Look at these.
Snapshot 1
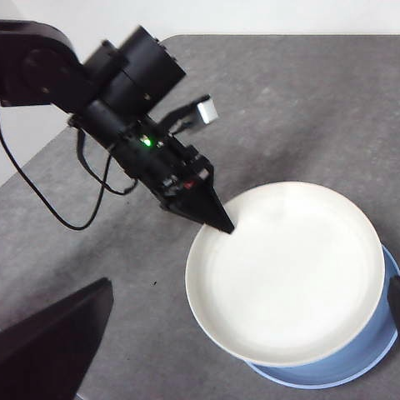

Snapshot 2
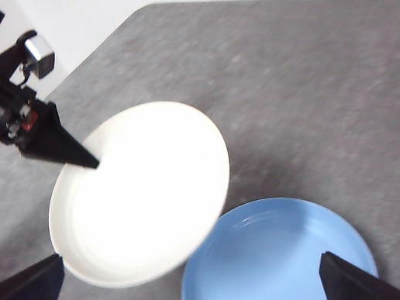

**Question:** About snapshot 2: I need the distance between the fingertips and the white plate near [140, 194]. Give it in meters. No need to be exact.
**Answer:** 0.25 meters.

